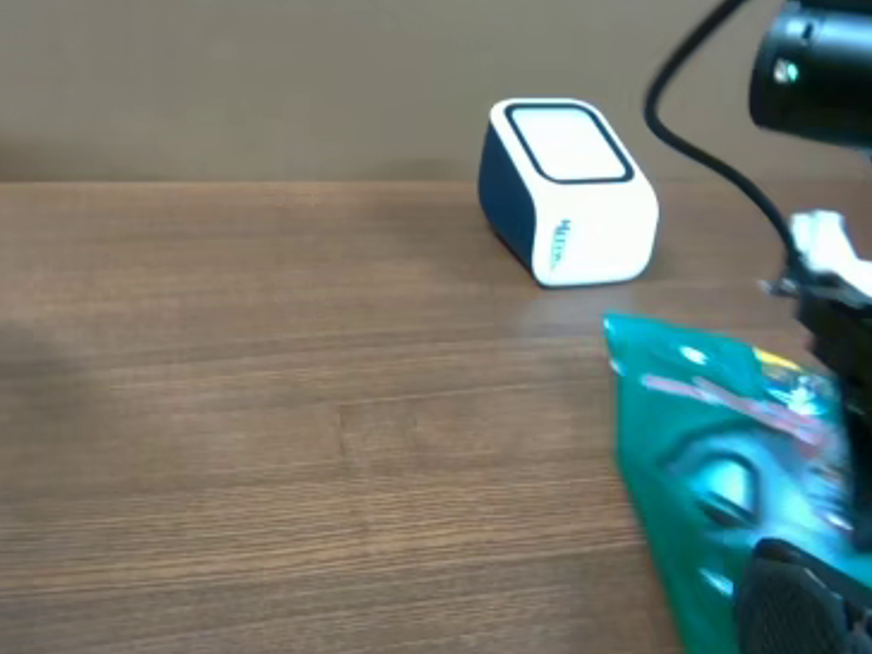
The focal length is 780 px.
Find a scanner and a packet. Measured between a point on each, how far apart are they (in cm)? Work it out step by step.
Scanner: at (566, 190), depth ≈ 48.0 cm
Packet: at (724, 475), depth ≈ 35.2 cm
Offset in the image plane ≈ 15.3 cm
Depth offset = 48.0 - 35.2 = 12.8 cm
Total distance = √(offset in the image plane² + depth offset²) = √(15.3² + 12.8²) = 19.9 cm
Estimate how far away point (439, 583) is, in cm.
29.7
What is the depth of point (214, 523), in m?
0.31
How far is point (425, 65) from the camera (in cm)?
58.7
